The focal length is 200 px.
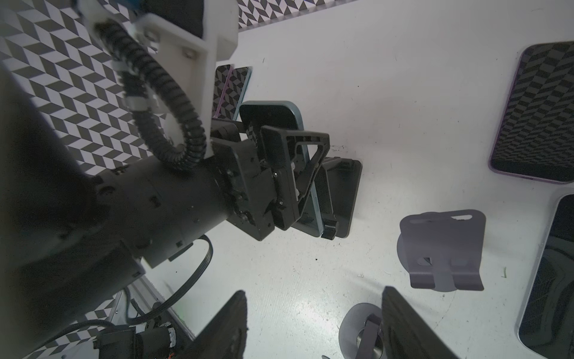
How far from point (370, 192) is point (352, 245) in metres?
0.08

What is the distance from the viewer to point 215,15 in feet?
0.35

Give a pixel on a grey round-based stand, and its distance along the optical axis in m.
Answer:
[357,323], 0.270 m

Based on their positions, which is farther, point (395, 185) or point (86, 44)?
point (86, 44)

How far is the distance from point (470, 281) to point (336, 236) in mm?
161

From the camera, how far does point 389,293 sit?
0.267 feet

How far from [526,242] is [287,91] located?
16.91 inches

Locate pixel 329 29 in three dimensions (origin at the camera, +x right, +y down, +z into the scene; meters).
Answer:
(0.050, -0.307, 0.411)

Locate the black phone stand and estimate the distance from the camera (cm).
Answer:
(344,192), 31.1 cm

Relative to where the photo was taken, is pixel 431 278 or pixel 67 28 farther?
pixel 67 28

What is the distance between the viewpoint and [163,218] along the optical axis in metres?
0.10

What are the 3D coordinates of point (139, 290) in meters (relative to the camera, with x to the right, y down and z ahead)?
(-0.452, 0.260, 0.538)

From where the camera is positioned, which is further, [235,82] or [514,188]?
[235,82]

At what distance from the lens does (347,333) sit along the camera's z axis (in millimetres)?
273

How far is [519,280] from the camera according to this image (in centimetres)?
20.5

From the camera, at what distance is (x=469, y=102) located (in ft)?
0.86

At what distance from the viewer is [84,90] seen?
46.2cm

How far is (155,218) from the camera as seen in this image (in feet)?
0.32

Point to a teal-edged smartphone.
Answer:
[270,117]

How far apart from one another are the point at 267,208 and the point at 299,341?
0.870 ft
